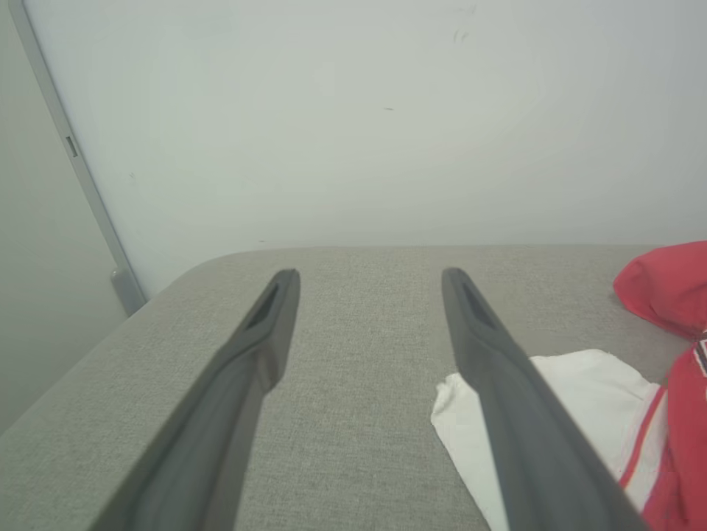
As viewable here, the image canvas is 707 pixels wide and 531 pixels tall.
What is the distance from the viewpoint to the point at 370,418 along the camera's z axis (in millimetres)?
251

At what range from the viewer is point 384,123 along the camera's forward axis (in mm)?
576

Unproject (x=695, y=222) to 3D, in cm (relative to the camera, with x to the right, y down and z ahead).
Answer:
(55.8, -7.0, 53.3)

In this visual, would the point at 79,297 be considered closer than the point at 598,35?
No

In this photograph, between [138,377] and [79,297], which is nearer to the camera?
[138,377]

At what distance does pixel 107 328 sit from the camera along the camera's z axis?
2.698ft

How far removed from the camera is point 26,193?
643mm

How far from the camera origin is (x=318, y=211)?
68.2 centimetres

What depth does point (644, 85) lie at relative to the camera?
463 millimetres

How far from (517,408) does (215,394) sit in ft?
0.18

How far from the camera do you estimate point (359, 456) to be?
23.0 centimetres

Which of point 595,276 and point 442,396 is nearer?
point 442,396

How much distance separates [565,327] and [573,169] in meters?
0.36

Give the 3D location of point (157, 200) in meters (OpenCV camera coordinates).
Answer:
(-0.396, -0.133, 0.754)

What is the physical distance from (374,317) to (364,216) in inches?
13.71

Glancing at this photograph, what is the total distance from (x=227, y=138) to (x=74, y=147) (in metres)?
0.32

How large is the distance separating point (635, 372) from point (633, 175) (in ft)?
1.41

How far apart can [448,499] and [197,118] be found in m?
0.68

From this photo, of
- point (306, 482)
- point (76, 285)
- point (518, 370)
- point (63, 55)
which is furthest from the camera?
point (76, 285)

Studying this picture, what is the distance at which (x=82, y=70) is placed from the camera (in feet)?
2.11

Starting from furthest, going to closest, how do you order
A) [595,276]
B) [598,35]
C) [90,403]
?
1. [598,35]
2. [595,276]
3. [90,403]

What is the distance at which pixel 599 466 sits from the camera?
0.174 feet

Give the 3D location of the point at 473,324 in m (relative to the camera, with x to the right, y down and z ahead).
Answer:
(0.028, 0.014, 0.082)
